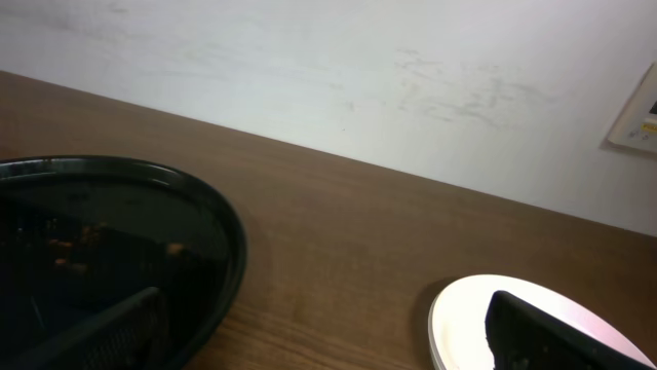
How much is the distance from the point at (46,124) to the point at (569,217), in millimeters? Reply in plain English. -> distance from the point at (46,124) to the point at (569,217) is roughly 908 mm
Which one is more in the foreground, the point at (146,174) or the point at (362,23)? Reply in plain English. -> Between the point at (146,174) and the point at (362,23), the one closer to the camera is the point at (146,174).
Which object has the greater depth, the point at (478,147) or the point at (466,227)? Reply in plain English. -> Checking the point at (478,147) against the point at (466,227), the farther from the camera turns out to be the point at (478,147).
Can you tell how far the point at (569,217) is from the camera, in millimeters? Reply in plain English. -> From the lens, the point at (569,217) is about 587 mm away.
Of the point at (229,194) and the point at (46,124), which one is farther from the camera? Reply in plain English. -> Of the point at (46,124) and the point at (229,194), the camera is farther from the point at (46,124).
